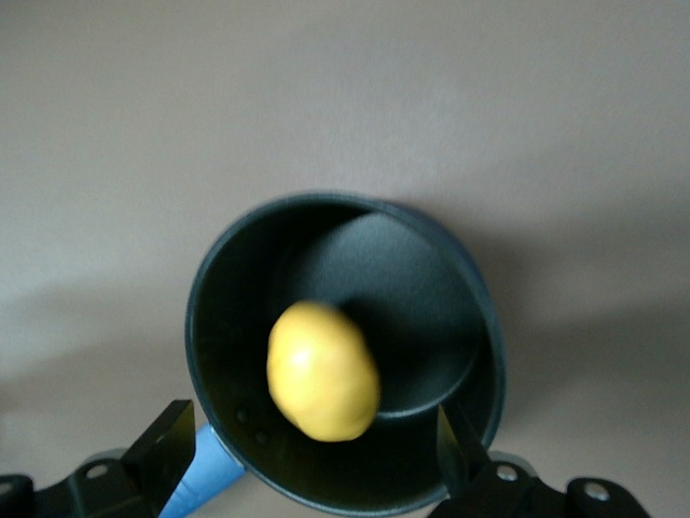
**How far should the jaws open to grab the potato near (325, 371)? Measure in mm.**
Roughly 67 millimetres.

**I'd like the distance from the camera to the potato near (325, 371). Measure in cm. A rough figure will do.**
The depth is 24 centimetres.

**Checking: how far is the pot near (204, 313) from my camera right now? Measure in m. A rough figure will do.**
I'd say 0.25 metres.

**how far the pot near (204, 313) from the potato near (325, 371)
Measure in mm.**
Approximately 83 millimetres.

